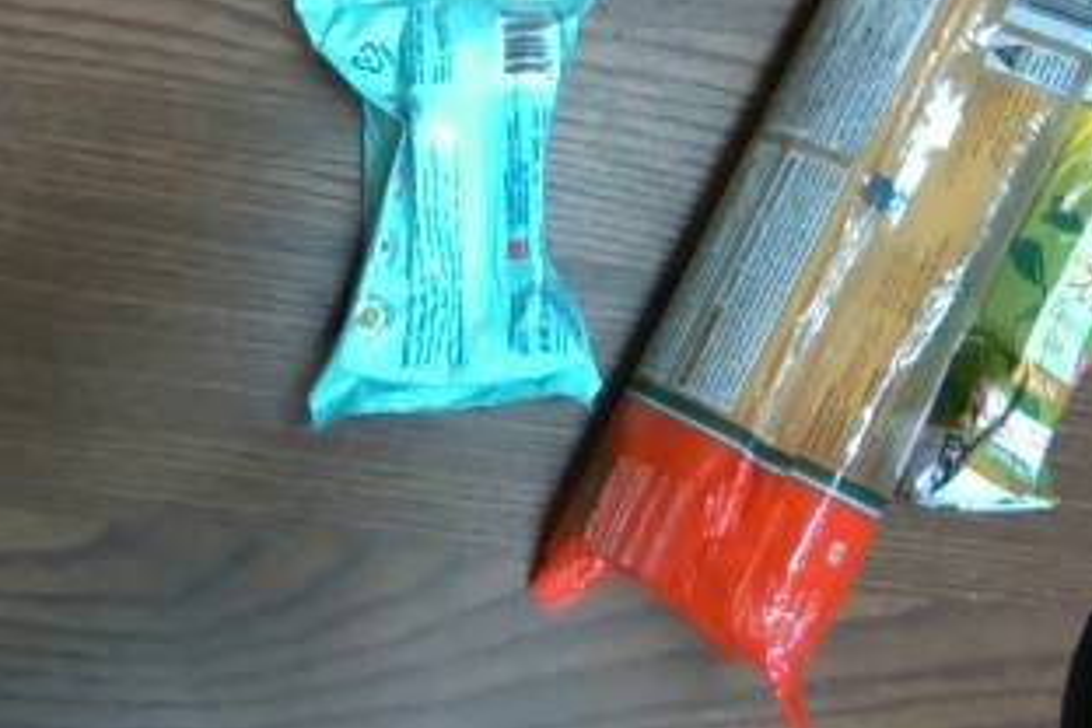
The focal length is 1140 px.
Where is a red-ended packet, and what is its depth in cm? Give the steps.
Pixel: (736, 481)
Endpoints: (763, 121), (1011, 234)
Apparent size = √((1011 - 763)² + (234 - 121)²) = 273 px
True size ≈ 7.3 cm
Depth = focal length × true size / apparent size = 1140 × 7.3 / 273 = 30.5 cm
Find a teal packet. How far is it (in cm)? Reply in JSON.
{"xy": [449, 33], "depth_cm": 30.2}
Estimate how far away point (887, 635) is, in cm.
35.4
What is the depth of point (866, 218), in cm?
30.3
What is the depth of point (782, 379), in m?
0.300
